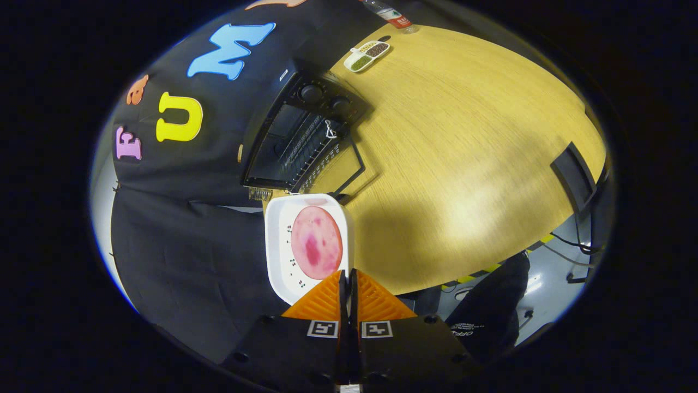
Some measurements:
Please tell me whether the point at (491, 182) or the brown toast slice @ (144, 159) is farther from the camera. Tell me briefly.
I can't spot any brown toast slice.
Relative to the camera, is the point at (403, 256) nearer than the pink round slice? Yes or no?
No.
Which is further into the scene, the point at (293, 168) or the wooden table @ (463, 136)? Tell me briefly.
Probably the point at (293, 168).
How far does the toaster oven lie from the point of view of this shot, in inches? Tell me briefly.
Somewhere near 16.3 inches.
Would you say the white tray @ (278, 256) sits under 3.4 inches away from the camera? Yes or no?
No.
